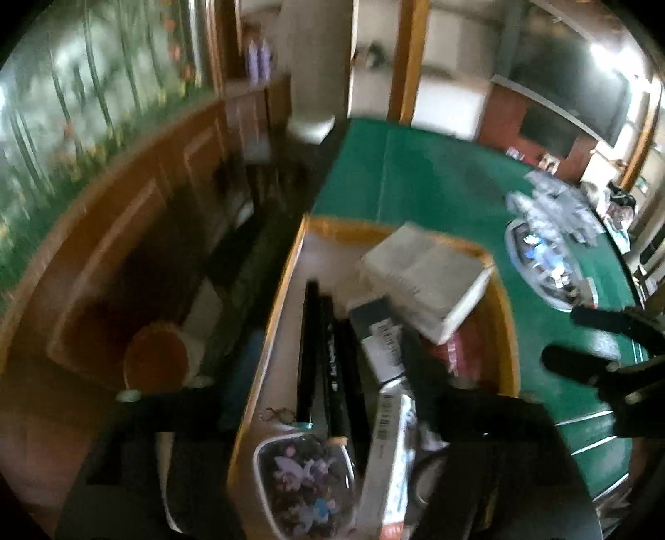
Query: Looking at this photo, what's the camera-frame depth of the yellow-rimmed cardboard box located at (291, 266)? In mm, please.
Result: 238
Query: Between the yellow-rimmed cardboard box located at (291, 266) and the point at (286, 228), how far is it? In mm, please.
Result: 93
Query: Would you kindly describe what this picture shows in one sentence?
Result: A tray of small boxes, dark slender items and a patterned case sits on a green surface in a room with wooden panelling, with dark gripper parts at the edges of the view.
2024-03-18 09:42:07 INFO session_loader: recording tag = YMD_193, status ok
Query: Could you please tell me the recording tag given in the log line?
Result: The tag is YMD_193.
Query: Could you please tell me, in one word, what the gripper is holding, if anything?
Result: Unclear
